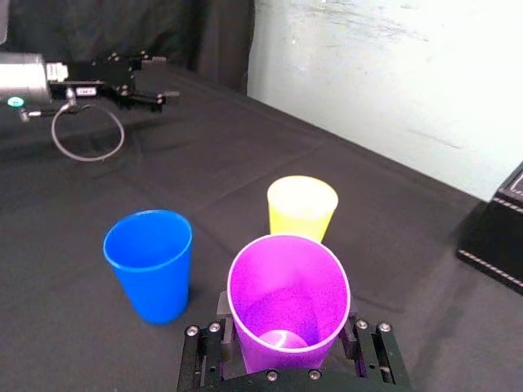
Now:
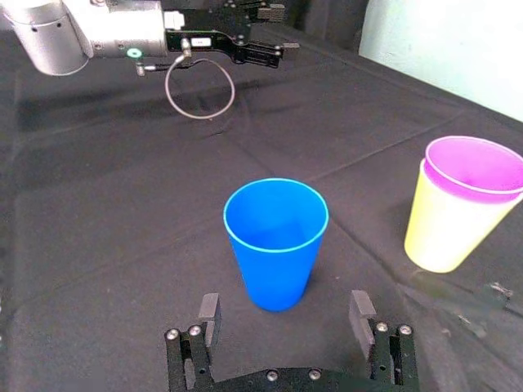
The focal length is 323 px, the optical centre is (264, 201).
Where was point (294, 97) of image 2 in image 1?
[185, 135]
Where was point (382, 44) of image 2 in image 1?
[268, 83]
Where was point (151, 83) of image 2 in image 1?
[41, 126]
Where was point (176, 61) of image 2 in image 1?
[62, 109]
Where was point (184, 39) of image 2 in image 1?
[68, 89]
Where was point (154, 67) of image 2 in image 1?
[40, 113]
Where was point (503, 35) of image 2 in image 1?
[355, 80]
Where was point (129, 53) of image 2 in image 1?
[10, 102]
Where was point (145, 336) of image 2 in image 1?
[34, 368]
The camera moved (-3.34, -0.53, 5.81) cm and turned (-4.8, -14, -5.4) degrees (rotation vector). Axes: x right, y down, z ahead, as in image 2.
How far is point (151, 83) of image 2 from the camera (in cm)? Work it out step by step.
Match in image 1: (41, 126)
Lens distortion: small
With the camera's turn undone = (41, 126) rotated by (4.8, 14, 5.4) degrees = (147, 92)
Disparity in y = 92 - 83 = 9 px, too small to triangulate
Depth: about 54.6 cm
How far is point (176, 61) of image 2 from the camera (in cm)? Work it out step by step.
Match in image 1: (62, 109)
Lens distortion: small
With the camera's turn undone = (62, 109) rotated by (4.8, 14, 5.4) degrees = (165, 77)
Disparity in y = 77 - 61 = 16 px
Pixels from centre = 77 - 201 = -124 px
Depth = (focal length * move down - pixels from centre * move ahead) / disparity = (323 * (-0.53) - (-124) * 5.81) / 16 = (-171.19 - (-720.44)) / 16 = 549.25 / 16 = 34.3 cm
